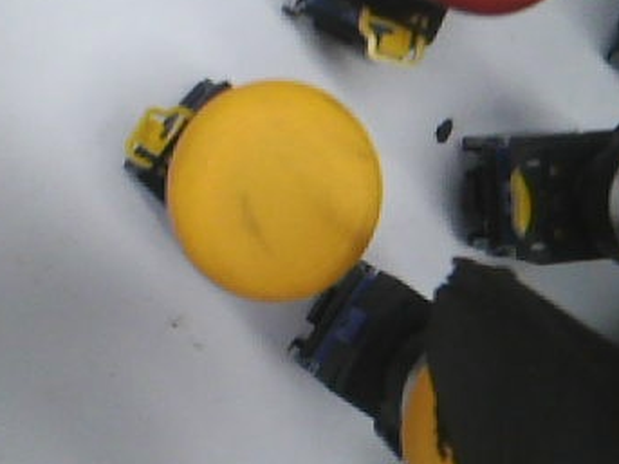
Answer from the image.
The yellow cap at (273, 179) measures 3.8 cm across.
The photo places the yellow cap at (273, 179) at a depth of 15.2 cm.
